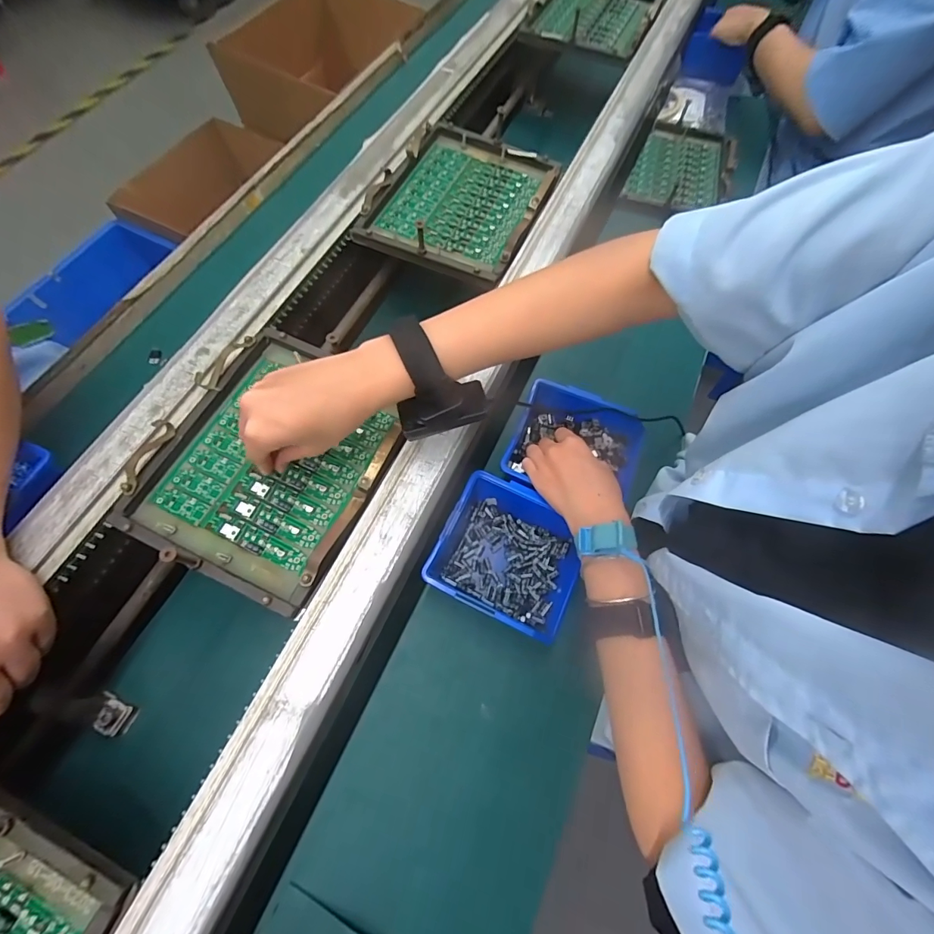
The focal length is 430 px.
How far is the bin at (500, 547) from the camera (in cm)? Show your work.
Edge pixels: (447, 520), (575, 584)
Physical size ≈ 14.2 cm
Size in pixels = sqrt((575 - 447)^2 + (584 - 520)^2) = 143 px
Depth = focal length * physical size / size in pixels = 430 * 14.2 / 143 = 42.7 cm
